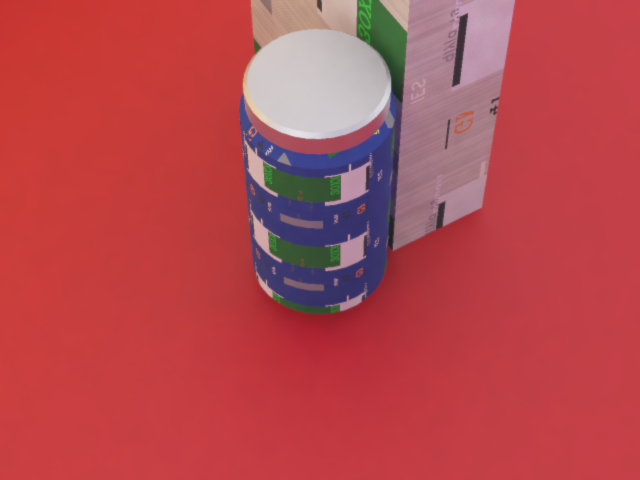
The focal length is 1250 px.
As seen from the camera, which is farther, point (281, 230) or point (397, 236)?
point (397, 236)

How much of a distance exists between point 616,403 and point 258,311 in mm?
198

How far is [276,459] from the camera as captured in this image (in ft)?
2.10

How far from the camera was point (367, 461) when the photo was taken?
0.64 metres

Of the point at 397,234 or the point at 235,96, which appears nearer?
the point at 397,234

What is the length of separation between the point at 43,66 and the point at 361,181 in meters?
0.29

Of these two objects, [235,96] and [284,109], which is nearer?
[284,109]

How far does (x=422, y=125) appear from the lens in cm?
63.6

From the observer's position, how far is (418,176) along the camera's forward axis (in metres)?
0.67

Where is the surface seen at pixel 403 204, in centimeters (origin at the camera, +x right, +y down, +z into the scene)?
(4.6, -1.9, 68.3)

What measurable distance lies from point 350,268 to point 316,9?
0.452 feet

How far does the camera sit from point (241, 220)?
0.73 meters

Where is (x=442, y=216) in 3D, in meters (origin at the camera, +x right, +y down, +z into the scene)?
(0.070, -0.013, 0.715)

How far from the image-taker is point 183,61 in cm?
80.3

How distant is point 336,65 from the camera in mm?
592

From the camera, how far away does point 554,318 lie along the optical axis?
0.69 meters

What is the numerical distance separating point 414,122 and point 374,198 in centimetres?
4.5
